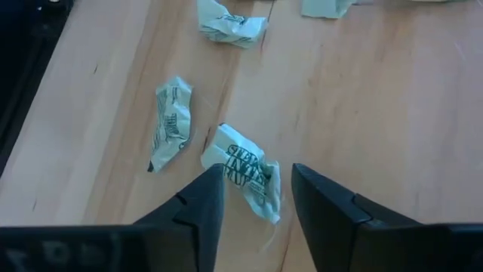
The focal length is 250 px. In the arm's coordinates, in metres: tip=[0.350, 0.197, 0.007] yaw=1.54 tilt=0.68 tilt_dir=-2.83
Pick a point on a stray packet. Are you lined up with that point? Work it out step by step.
Stray packet: at (253, 173)
Where the gripper would land, going straight down: (265, 178)
Error right in the picture ≈ -0.005 m
Error up in the picture ≈ 0.002 m
Picture right, in the arm's axes = (cos(yaw), sin(yaw)) = (cos(1.54), sin(1.54)) = (0.031, 1.000)
Picture up, in the arm's axes = (-sin(yaw), cos(yaw)) = (-1.000, 0.031)
Move = error right × picture right + error up × picture up = -0.005 × (0.031, 1.000) + 0.002 × (-1.000, 0.031) = (-0.002, -0.005) m
Goal = tip + move = (0.350, 0.197) + (-0.002, -0.005) = (0.348, 0.192) m
Length of the move = √((-0.002)² + (-0.005)²) = 0.005 m
Lined up (within 0.02 m)? 0.005 < 0.02, so yes
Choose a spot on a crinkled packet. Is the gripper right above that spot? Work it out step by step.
Crinkled packet: at (225, 27)
Where the gripper would land, going straight down: (265, 178)
Error right in the picture ≈ -0.019 m
Error up in the picture ≈ 0.080 m
Picture right, in the arm's axes = (cos(yaw), sin(yaw)) = (cos(1.54), sin(1.54)) = (0.031, 1.000)
Picture up, in the arm's axes = (-sin(yaw), cos(yaw)) = (-1.000, 0.031)
Move = error right × picture right + error up × picture up = -0.019 × (0.031, 1.000) + 0.080 × (-1.000, 0.031) = (-0.081, -0.017) m
Goal = tip + move = (0.350, 0.197) + (-0.081, -0.017) = (0.269, 0.180) m
Length of the move = √((-0.081)² + (-0.017)²) = 0.083 m
Lined up (within 0.02 m)? 0.083 ≥ 0.02, so no
